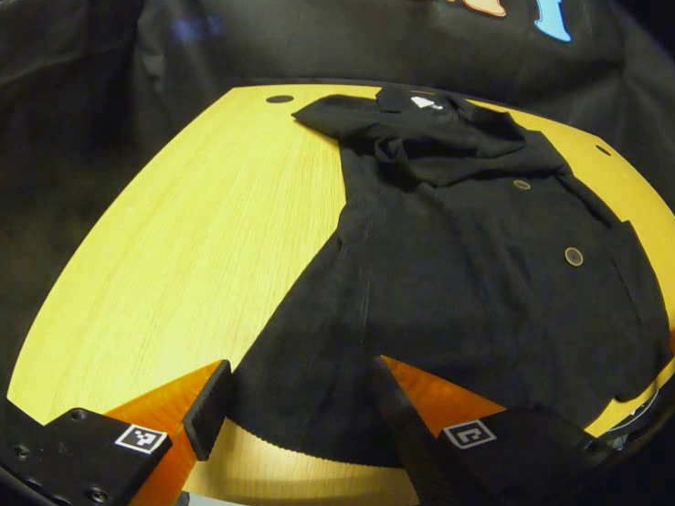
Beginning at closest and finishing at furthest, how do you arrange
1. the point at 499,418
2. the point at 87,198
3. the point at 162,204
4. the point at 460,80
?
the point at 499,418 < the point at 162,204 < the point at 87,198 < the point at 460,80

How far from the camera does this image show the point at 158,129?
643 mm

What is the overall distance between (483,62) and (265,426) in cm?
99.0

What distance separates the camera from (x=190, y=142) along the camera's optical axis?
0.322 meters

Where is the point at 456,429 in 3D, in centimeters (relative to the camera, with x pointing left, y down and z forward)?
(-4.0, 6.3, 7.0)

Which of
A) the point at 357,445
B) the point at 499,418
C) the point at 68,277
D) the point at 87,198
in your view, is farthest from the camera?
the point at 87,198

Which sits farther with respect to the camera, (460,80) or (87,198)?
(460,80)

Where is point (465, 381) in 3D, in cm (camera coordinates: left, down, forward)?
(-7.2, 7.9, 13.4)

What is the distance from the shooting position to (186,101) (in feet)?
2.252

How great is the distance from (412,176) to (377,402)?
0.216m

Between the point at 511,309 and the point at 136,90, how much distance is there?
90.1 cm

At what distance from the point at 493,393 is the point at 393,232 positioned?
0.146m

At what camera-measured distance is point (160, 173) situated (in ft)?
0.873

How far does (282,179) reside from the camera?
0.260 m

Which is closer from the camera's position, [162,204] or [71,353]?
[71,353]

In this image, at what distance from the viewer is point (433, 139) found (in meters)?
0.276

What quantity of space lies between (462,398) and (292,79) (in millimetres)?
856

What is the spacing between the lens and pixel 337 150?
1.017 feet

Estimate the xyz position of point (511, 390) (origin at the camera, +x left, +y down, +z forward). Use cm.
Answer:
(-10.3, 8.9, 12.6)

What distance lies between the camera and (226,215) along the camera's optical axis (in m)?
0.222

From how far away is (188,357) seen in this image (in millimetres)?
138

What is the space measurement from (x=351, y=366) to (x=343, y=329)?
2.5 centimetres

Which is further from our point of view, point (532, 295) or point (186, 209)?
point (186, 209)
